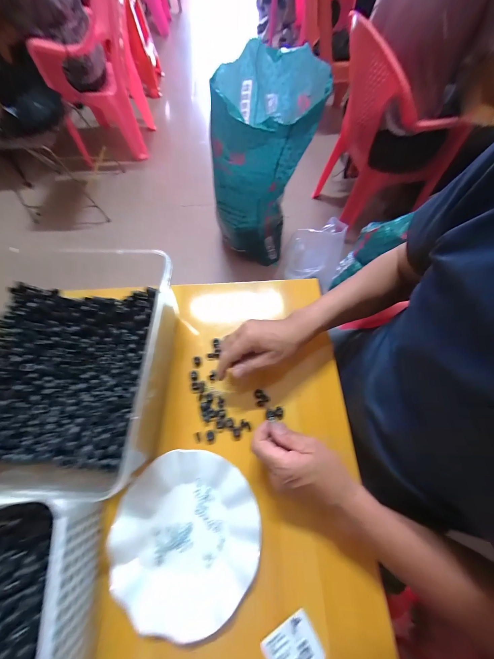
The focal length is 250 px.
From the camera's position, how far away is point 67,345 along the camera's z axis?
1.359 ft

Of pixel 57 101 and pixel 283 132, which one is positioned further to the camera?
pixel 57 101

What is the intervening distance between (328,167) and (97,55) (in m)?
1.221

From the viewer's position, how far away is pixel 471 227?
20.5cm

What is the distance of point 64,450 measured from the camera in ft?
1.043

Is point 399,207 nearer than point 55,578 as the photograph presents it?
No

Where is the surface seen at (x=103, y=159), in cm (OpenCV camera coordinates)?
(-81.6, -96.5, 139.8)

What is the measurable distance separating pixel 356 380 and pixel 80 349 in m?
0.465

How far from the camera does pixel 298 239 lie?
86.8cm

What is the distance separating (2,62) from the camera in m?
1.172

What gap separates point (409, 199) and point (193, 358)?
1526 mm

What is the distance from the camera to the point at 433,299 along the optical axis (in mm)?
232

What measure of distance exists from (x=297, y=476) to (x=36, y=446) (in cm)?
35.0

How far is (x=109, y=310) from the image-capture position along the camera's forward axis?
17.38 inches

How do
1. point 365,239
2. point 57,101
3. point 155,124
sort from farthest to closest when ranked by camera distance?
1. point 155,124
2. point 57,101
3. point 365,239

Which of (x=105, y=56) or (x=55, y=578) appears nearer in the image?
(x=55, y=578)

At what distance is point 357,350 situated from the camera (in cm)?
45.8

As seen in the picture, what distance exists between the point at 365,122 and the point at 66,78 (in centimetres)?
135.9

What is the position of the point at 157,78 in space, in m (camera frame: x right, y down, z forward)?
(-0.659, -1.854, 1.820)

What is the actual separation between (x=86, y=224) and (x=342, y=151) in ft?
4.195

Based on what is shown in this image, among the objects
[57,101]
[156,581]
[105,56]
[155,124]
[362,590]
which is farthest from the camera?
[155,124]

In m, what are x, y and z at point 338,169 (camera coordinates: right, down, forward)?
(0.477, -0.839, 1.288)

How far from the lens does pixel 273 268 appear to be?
45.96 inches
